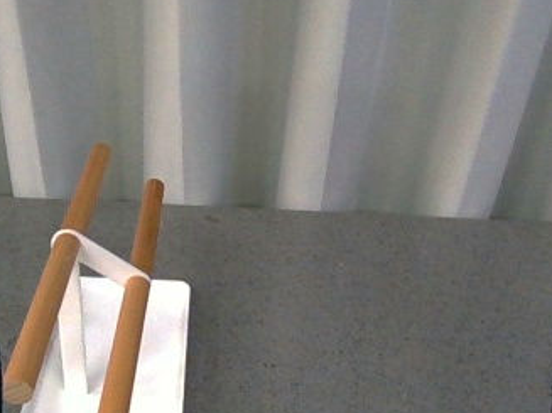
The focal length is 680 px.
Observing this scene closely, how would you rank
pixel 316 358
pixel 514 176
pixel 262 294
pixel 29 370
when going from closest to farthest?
1. pixel 29 370
2. pixel 316 358
3. pixel 262 294
4. pixel 514 176

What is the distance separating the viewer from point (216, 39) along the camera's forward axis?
0.613 metres

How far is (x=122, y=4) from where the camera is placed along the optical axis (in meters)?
0.605

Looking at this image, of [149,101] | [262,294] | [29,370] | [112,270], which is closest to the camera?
[29,370]

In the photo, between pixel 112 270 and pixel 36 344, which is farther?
pixel 112 270

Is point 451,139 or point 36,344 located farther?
point 451,139

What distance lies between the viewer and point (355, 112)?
65.6 centimetres

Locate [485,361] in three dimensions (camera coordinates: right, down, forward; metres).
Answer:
(0.161, 0.121, 0.535)

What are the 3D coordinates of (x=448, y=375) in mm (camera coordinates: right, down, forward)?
(129, 127, 516)

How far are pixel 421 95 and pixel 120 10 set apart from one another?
29.7 centimetres

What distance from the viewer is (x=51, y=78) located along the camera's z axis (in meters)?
0.622

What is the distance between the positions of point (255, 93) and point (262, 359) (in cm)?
27.0

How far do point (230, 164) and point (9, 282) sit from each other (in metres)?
0.249

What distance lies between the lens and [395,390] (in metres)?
0.495

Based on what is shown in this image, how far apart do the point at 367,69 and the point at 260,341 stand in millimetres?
273

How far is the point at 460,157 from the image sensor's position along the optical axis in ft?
2.274

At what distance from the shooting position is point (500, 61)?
63.4cm

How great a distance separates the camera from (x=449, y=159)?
2.297ft

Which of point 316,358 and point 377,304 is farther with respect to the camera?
point 377,304

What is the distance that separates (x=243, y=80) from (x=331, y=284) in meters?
0.211

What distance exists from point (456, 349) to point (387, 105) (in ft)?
0.816

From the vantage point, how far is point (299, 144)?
2.196ft

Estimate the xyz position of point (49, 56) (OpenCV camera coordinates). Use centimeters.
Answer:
(-20.9, -13.9, 61.1)
